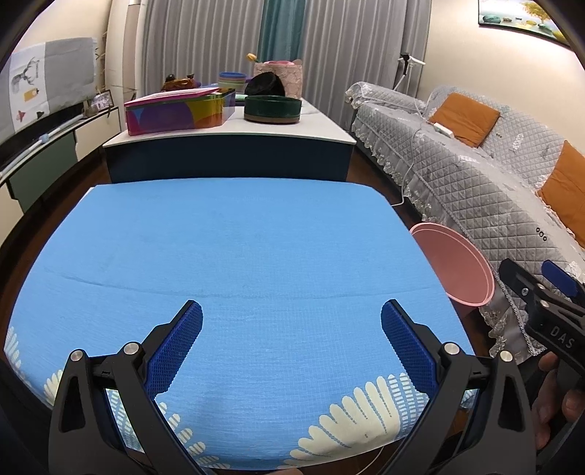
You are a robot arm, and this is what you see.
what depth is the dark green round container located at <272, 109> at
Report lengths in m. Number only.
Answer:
0.446
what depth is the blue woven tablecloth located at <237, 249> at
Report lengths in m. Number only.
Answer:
0.305
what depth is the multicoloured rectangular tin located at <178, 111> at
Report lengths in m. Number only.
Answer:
0.378
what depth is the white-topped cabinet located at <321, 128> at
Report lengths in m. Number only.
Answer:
0.495
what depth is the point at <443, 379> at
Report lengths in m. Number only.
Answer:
0.049
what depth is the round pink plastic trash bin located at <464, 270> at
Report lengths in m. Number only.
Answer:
0.453
